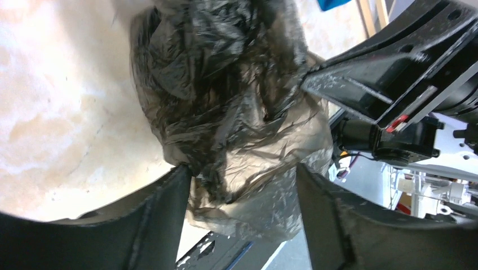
Along the camera's viewing axis, the point at (333, 156) is 47.6 centimetres out.
For the point at (20, 40) versus the point at (408, 154), closer to the camera is the point at (20, 40).
The distance separating the point at (345, 253) and the point at (91, 177) is roughly 18.6 centimetres.
Taking depth into account, the point at (464, 121) and the point at (20, 40) are 37.1 centimetres apart.
Checking the point at (464, 121) against the point at (445, 255), the one with less depth is the point at (445, 255).
